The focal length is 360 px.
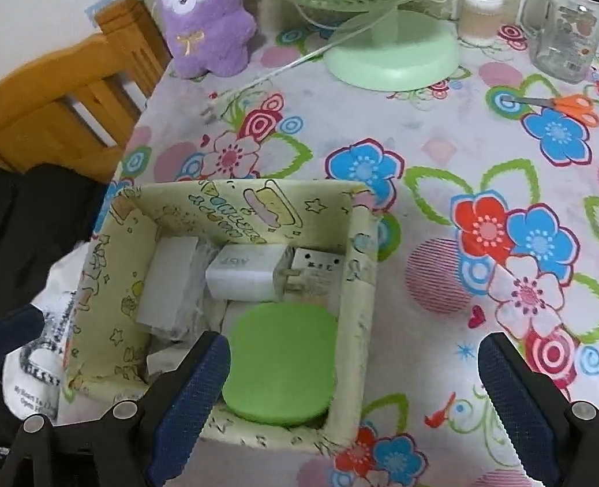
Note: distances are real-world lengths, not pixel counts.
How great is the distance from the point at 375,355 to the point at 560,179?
243 mm

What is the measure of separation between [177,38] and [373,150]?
310 millimetres

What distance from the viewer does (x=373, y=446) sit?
224mm

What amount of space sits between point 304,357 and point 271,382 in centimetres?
2.6

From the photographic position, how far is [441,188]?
29.8 centimetres

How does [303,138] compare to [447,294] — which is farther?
[303,138]

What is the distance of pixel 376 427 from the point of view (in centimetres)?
22.9

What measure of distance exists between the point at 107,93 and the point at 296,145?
466 mm

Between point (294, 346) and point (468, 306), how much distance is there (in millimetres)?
139

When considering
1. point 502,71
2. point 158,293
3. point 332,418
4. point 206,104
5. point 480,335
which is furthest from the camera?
point 206,104

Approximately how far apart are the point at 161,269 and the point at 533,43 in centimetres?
49.0

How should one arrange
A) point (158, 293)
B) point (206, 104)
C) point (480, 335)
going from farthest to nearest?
point (206, 104) > point (158, 293) > point (480, 335)

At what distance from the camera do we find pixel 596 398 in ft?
0.607

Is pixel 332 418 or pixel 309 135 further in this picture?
pixel 309 135

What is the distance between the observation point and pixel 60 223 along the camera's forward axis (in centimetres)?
71.1

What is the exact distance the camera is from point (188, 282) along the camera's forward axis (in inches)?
10.13

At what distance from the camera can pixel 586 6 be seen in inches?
8.63

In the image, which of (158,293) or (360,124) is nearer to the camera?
(158,293)

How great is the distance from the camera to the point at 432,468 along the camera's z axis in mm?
205

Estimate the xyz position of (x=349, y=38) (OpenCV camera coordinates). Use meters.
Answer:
(0.055, -0.256, 0.387)

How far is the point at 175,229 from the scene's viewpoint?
0.962 feet

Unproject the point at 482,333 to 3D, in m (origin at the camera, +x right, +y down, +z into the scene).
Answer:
(0.137, 0.070, 0.237)

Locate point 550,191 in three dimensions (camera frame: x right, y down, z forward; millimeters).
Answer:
(231, -50, 268)
